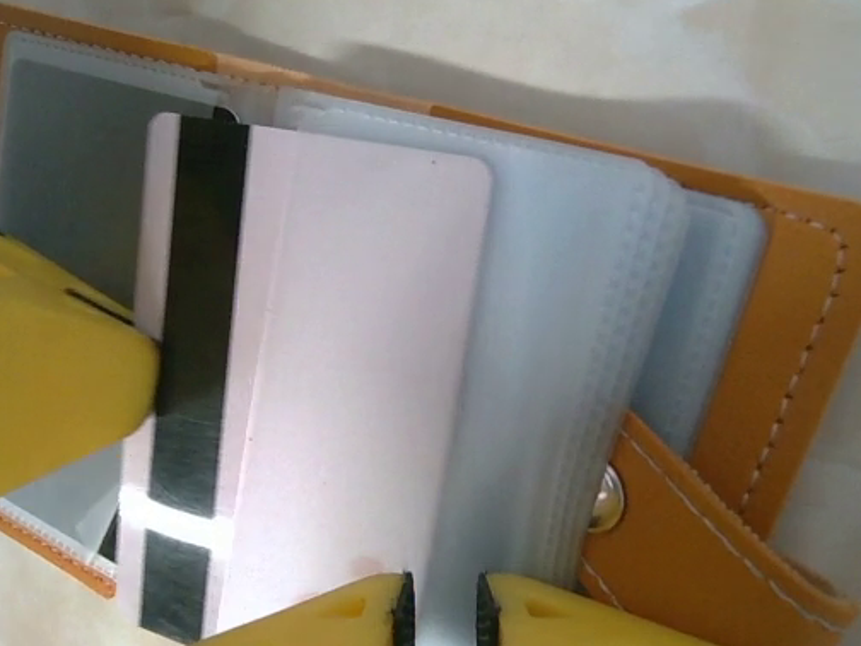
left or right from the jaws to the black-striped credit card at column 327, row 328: Left
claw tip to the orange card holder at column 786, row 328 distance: 0.06 m
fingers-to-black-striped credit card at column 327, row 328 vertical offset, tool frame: 0.03 m up
